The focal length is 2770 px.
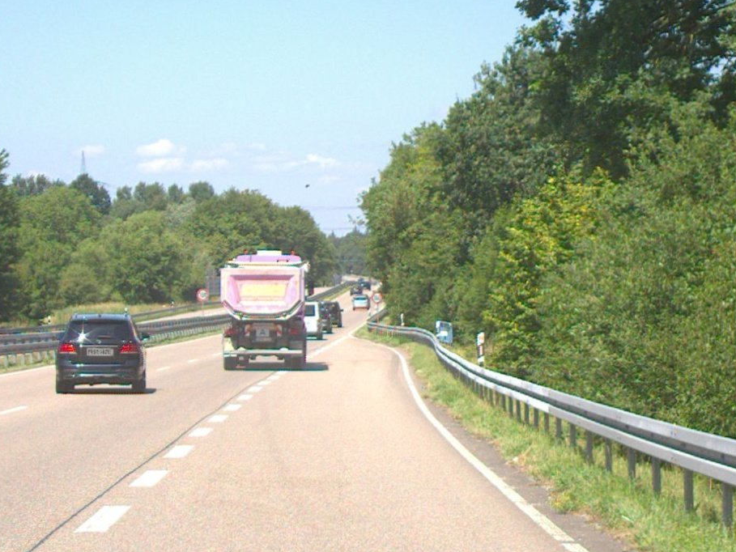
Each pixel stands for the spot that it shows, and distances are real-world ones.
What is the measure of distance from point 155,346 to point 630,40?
23.4 m

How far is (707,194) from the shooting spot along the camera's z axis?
34.8 m

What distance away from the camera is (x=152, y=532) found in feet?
69.3

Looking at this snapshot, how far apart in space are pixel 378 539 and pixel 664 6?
20.6 metres

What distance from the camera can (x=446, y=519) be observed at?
2257cm

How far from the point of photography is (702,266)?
33365 millimetres

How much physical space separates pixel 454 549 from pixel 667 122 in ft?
60.3

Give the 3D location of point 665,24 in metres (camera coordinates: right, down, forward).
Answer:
(4.14, -3.47, 38.88)

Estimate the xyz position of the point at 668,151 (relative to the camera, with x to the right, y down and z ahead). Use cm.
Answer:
(445, -183, 4146)

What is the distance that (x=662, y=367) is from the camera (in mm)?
33178

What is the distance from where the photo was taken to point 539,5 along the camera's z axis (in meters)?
38.3

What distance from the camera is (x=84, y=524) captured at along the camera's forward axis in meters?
21.7

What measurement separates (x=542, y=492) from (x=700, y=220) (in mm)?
8333

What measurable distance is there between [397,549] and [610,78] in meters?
19.2

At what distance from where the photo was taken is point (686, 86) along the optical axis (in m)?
37.2

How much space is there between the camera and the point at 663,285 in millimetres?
34997

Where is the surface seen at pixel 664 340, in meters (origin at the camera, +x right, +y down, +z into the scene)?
(3.49, 0.75, 32.87)
